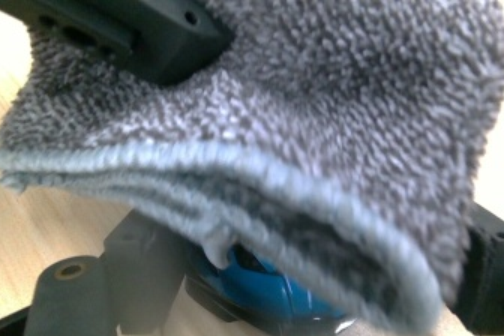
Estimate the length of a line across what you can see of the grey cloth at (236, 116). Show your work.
Real span ≈ 10.1 cm
Edges: (33, 68), (474, 173)
Span in pixels = √((474 − 33)² + (173 − 68)²) = 453 px
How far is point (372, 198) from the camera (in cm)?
6.1
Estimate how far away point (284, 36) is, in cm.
6.9
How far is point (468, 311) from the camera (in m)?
0.071
